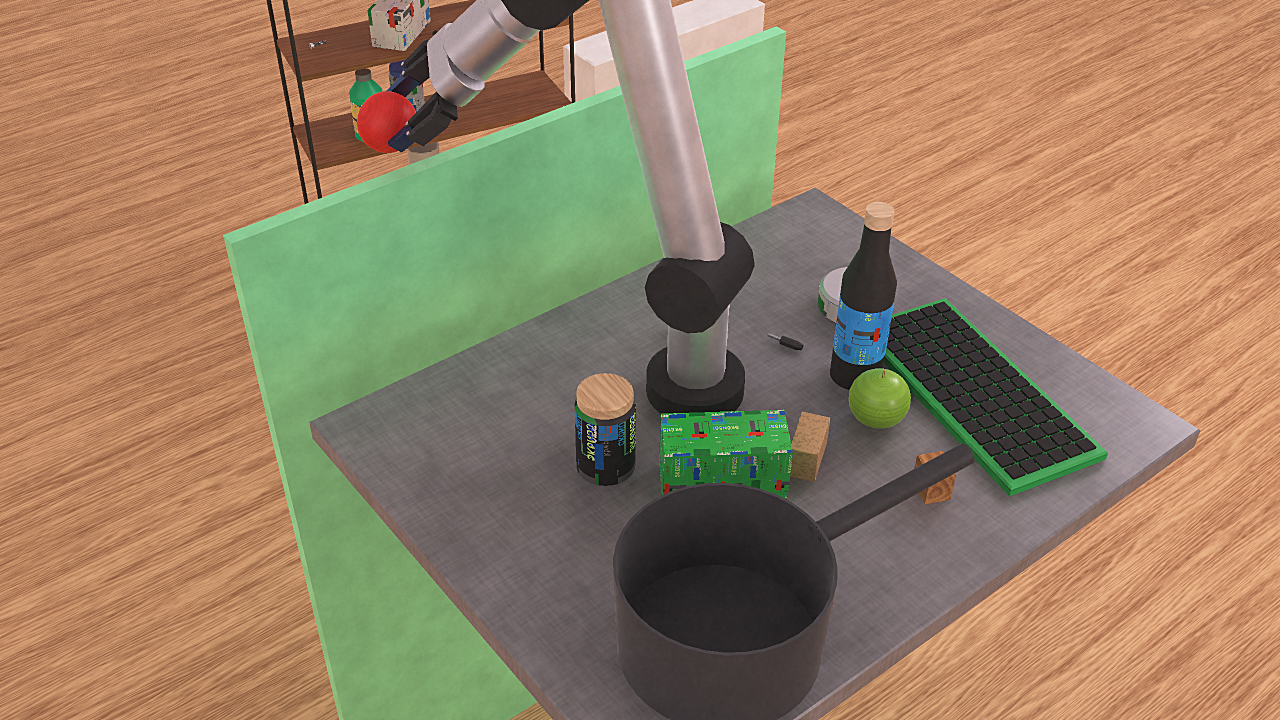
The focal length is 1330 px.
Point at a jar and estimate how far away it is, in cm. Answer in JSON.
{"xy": [605, 429], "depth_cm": 135.3}
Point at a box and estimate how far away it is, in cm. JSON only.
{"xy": [725, 450], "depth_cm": 135.1}
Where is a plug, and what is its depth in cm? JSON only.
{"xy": [788, 342], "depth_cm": 158.4}
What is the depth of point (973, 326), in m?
1.602
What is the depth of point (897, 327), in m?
1.599
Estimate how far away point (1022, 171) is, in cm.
359.8
